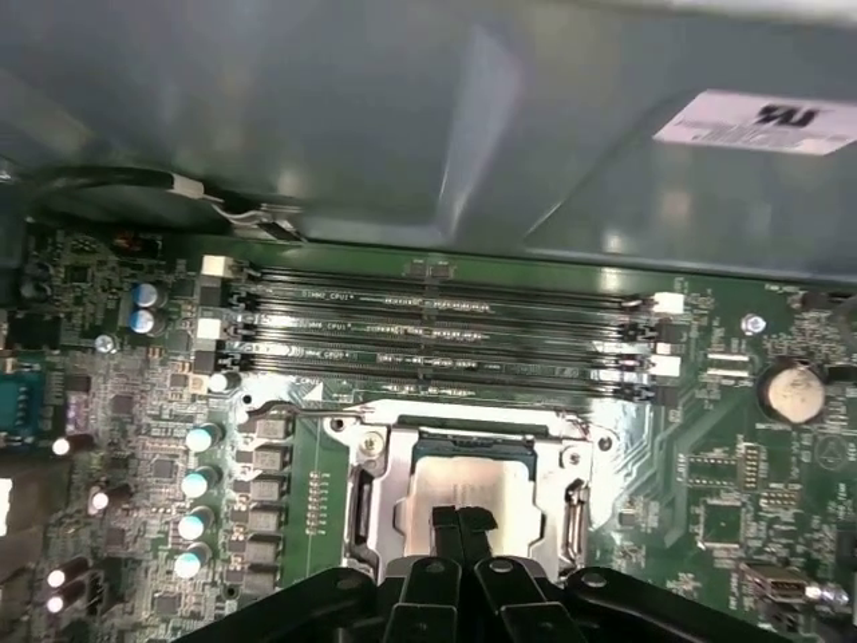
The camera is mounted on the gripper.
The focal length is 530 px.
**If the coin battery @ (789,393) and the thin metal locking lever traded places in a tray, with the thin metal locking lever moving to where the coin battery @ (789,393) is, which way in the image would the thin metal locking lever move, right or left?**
right

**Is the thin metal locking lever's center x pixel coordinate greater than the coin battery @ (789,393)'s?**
no

